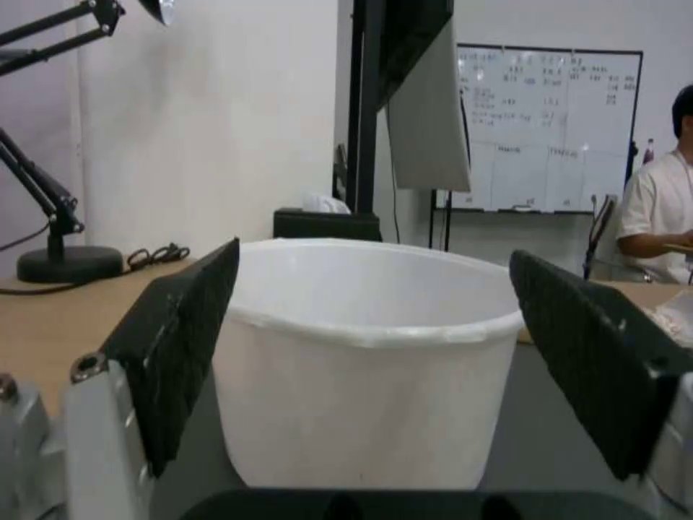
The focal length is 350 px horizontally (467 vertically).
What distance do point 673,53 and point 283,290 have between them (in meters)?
3.713

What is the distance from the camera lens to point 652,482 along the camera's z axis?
0.246ft

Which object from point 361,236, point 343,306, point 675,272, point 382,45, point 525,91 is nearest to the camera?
point 343,306

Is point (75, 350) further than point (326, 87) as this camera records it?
No

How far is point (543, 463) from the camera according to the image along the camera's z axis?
214 mm

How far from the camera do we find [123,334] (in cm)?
8.1

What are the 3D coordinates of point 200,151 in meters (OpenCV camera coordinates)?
(-0.309, -0.176, 0.751)

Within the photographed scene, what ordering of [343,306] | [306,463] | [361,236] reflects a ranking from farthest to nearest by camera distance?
[361,236]
[343,306]
[306,463]

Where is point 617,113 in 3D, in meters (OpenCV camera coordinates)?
(2.140, -0.866, 2.732)

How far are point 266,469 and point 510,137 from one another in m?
2.988

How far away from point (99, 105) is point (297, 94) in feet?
1.352

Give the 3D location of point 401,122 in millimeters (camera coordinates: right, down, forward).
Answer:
(303, -554, 1872)

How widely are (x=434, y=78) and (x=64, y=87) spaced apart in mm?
1404

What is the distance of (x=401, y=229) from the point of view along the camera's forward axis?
3021mm

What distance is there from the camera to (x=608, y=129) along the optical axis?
2751mm

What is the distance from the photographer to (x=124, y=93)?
72.8 cm

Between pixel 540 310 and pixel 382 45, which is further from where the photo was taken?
pixel 382 45

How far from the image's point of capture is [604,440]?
8.5 cm

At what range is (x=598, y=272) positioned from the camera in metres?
2.003

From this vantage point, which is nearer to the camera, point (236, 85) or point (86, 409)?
point (86, 409)

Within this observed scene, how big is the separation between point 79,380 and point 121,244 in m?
0.817

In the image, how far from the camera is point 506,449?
22.6 cm

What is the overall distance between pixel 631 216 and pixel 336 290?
2094 millimetres
